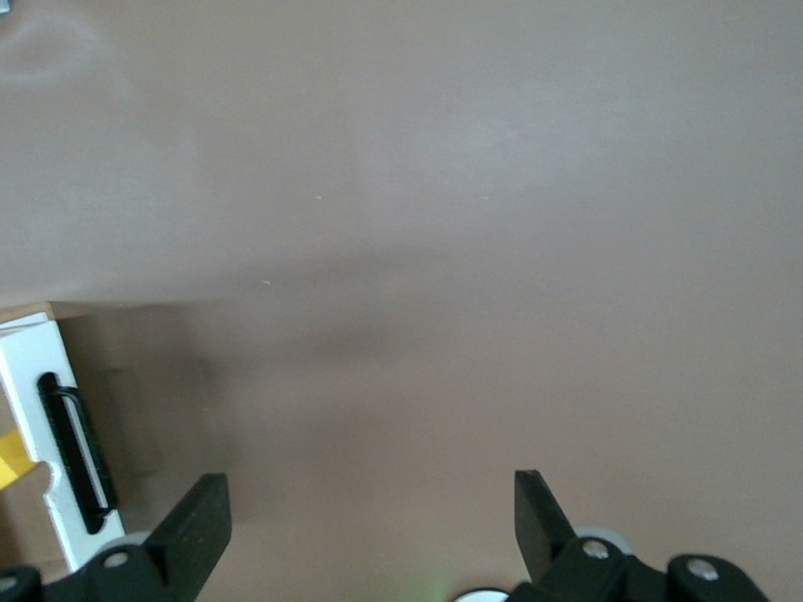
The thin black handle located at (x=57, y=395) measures 4.4 cm across.
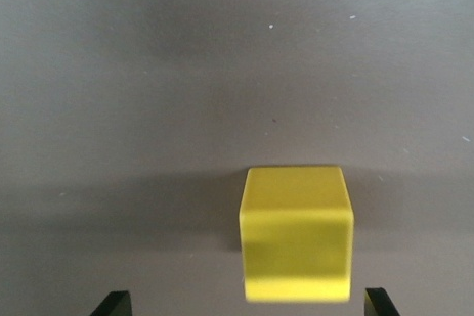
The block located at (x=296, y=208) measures 5.0 cm across.
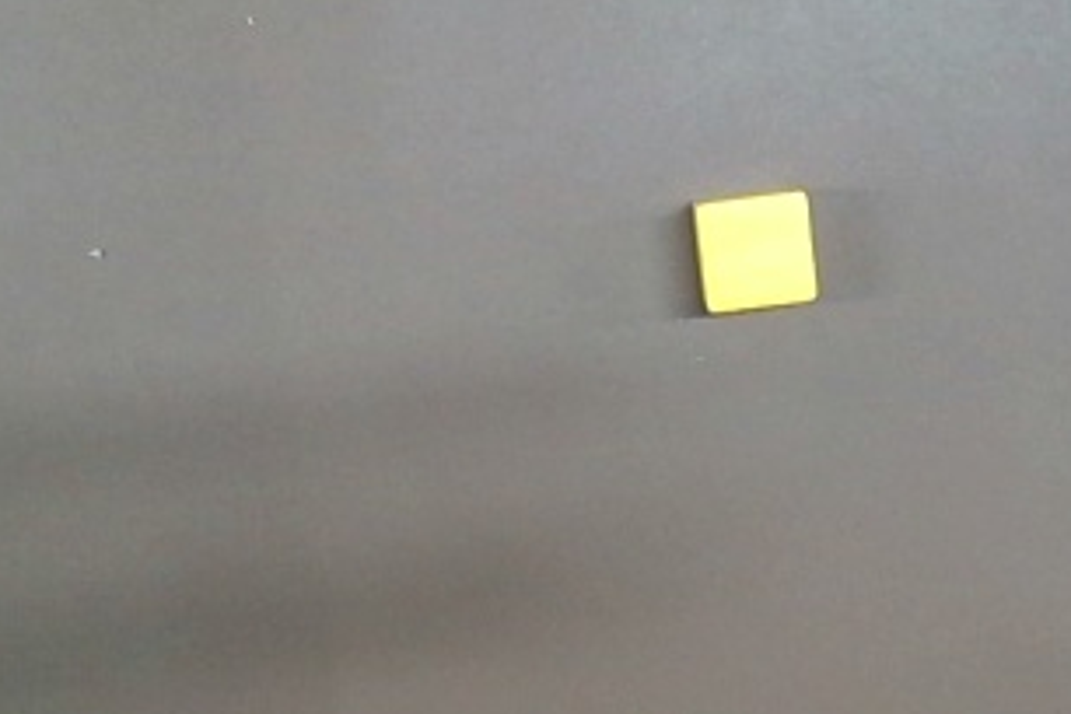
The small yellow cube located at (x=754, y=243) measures 5.0 cm across.
